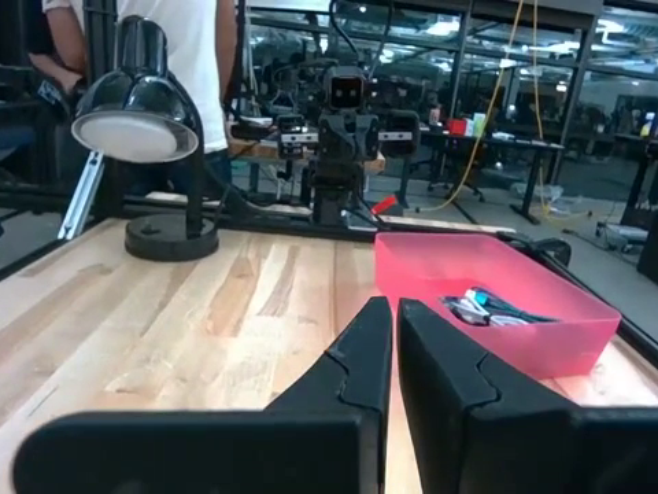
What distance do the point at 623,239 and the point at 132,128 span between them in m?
4.140

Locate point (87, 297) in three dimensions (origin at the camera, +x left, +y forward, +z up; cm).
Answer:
(26.1, 50.3, -5.4)

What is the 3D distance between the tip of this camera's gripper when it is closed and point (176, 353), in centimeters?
35.5

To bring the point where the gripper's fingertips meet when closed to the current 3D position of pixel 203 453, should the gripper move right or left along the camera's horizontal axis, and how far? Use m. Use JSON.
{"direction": "left", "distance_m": 0.028}

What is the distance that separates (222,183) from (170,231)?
0.141 meters

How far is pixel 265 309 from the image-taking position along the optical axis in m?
0.513

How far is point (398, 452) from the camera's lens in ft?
1.060

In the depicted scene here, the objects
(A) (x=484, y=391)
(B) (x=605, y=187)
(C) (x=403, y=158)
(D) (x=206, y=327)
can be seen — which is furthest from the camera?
(B) (x=605, y=187)

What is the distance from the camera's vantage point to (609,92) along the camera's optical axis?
13.828ft

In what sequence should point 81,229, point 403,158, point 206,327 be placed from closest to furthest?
point 206,327, point 403,158, point 81,229

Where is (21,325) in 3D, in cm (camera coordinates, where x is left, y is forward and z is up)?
(28.7, 43.7, -7.4)

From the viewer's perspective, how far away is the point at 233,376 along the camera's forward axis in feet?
1.290

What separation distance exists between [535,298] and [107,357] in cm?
47.1

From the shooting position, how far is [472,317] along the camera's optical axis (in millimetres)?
473

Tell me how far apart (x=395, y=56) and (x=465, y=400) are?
455.6 centimetres

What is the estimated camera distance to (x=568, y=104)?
4216mm

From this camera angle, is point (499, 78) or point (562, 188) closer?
point (499, 78)

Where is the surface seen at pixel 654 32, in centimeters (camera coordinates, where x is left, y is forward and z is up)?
(-305.9, 397.3, 201.9)

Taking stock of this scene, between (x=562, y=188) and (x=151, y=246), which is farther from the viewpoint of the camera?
(x=562, y=188)

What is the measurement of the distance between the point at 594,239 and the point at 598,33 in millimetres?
1985

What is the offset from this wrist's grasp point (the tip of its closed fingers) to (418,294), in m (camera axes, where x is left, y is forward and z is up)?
(-0.078, 0.366, -0.032)

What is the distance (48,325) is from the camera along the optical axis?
0.441 meters

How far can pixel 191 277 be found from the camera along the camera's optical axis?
0.573 meters

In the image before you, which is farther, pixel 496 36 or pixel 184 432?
pixel 496 36

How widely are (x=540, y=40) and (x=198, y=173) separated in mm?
4431

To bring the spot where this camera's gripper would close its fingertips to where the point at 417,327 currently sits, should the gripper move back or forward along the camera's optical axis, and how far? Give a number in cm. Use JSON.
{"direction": "back", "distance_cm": 2.1}

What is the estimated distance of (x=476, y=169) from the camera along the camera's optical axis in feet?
15.722
